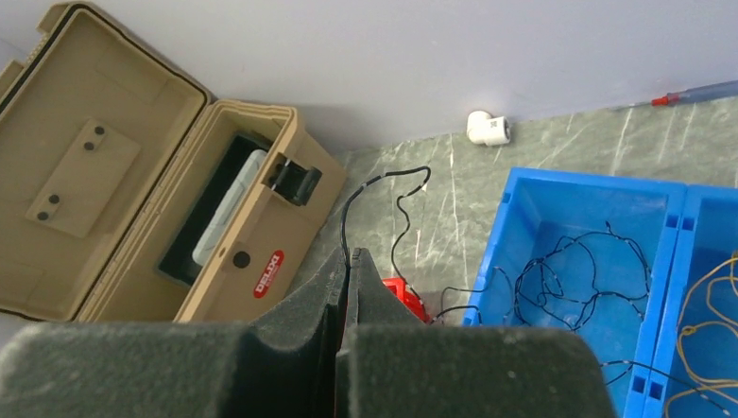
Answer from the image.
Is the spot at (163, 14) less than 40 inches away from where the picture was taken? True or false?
True
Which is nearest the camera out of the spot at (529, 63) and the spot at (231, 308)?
I'd say the spot at (529, 63).
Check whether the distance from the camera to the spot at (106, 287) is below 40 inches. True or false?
True
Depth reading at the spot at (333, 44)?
It's roughly 21.3 inches from the lens.
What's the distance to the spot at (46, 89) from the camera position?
Maybe 22.5 inches.
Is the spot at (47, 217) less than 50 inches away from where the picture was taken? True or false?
True
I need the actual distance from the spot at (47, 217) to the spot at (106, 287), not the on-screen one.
They're about 5.3 inches apart.
